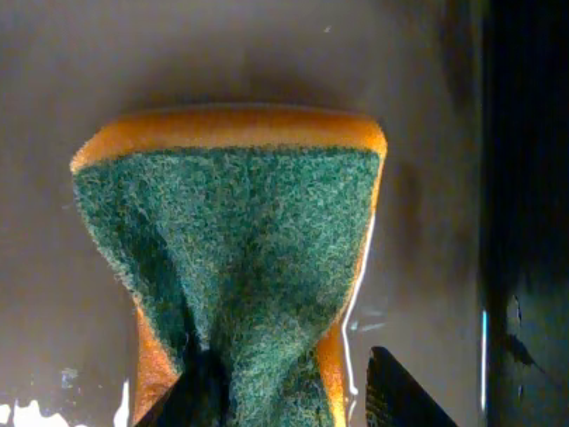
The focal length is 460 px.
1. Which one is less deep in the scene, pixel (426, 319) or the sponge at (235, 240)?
the sponge at (235, 240)
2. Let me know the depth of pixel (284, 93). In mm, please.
approximately 98 mm
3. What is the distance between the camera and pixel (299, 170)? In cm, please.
approximately 8 cm
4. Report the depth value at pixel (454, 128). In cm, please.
approximately 10 cm
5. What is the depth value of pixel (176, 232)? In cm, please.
approximately 9 cm
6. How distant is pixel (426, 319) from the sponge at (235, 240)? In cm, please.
approximately 6 cm
